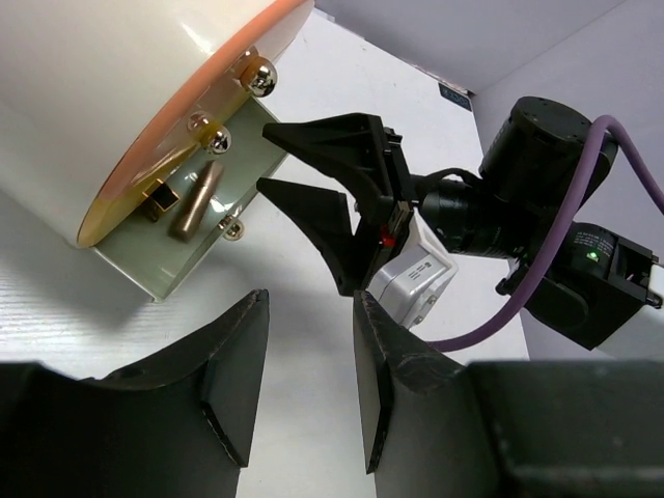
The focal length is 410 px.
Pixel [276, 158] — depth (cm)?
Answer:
roughly 39.1 cm
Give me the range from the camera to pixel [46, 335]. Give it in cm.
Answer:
roughly 31.8 cm
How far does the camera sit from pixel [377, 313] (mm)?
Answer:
roughly 116 mm
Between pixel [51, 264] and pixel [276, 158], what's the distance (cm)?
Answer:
roughly 21.4 cm
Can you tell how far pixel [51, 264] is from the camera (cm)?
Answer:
roughly 33.4 cm
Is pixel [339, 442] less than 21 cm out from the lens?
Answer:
no
